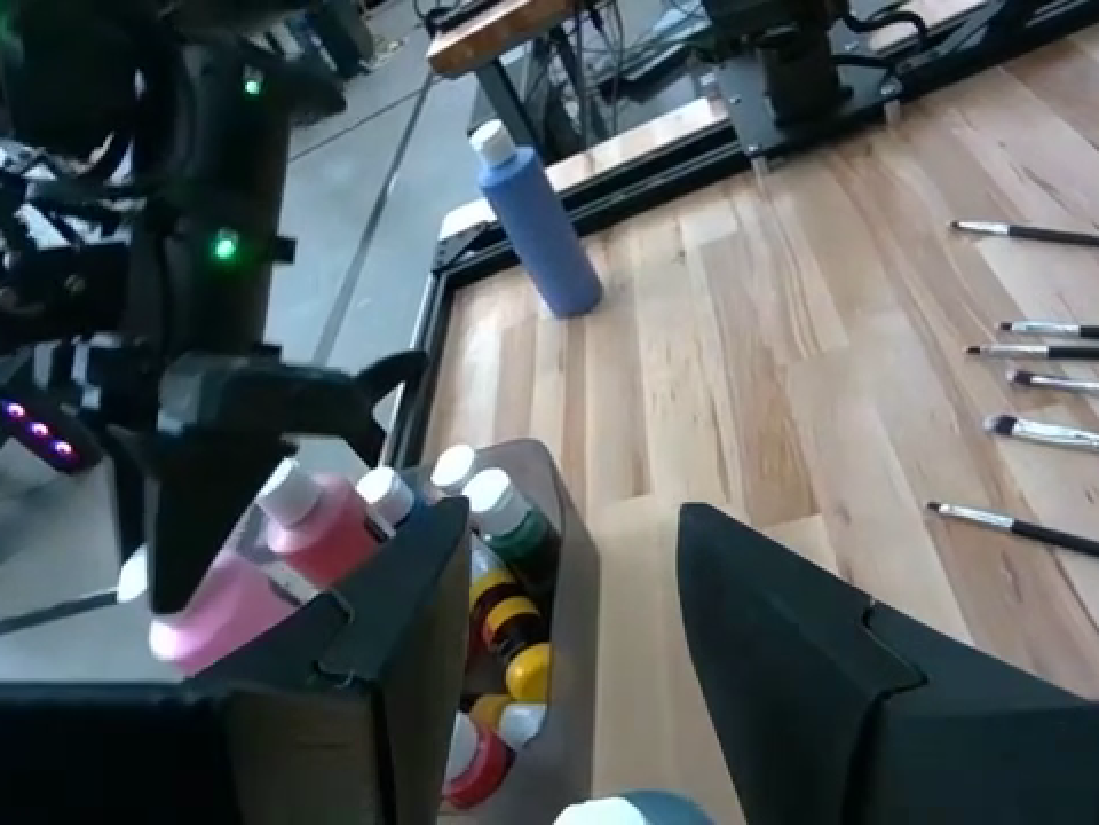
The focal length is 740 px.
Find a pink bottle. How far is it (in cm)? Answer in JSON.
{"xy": [326, 537], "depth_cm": 35.1}
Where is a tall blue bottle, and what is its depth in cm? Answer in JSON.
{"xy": [514, 182], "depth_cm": 54.8}
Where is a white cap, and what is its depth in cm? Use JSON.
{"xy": [289, 493], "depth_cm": 35.2}
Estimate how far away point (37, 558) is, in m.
2.810
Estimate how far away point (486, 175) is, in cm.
56.2
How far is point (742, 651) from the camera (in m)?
0.082
